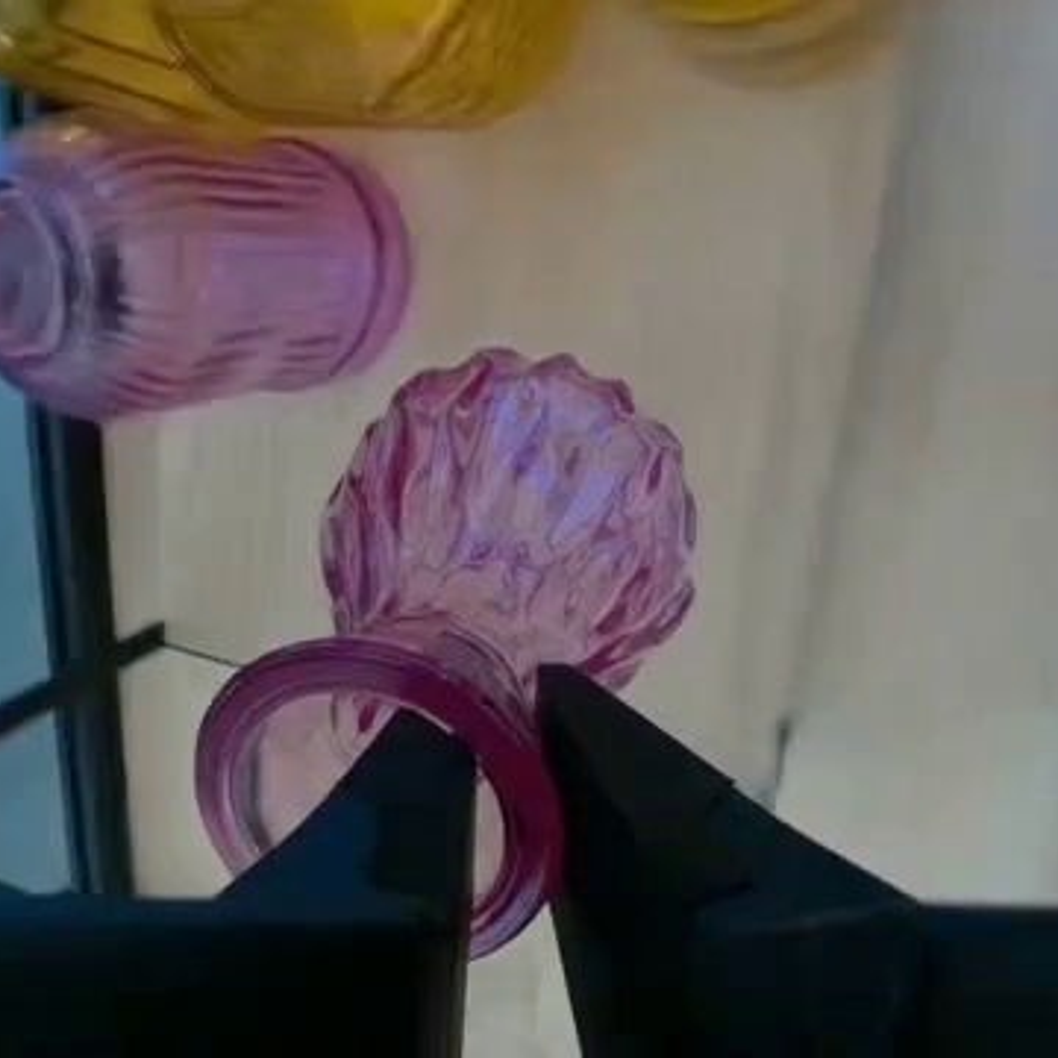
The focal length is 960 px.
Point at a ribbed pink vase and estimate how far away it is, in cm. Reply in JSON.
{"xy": [168, 268], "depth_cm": 18.7}
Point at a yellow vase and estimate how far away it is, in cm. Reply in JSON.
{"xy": [180, 60], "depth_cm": 17.8}
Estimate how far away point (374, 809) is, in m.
0.07
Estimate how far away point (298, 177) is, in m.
0.22
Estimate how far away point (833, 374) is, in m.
0.22
